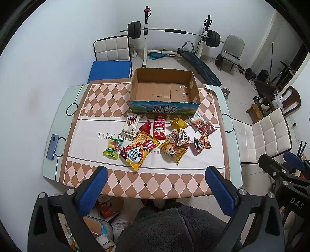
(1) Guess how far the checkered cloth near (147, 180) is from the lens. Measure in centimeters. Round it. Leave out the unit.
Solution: 48
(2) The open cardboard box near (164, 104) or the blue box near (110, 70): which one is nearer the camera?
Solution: open cardboard box
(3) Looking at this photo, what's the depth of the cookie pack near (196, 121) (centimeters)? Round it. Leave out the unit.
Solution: 58
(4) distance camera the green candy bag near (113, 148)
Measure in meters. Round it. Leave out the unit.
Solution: 0.50
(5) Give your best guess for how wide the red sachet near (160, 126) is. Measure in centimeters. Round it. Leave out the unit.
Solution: 6
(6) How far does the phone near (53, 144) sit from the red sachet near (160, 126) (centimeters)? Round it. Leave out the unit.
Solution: 64
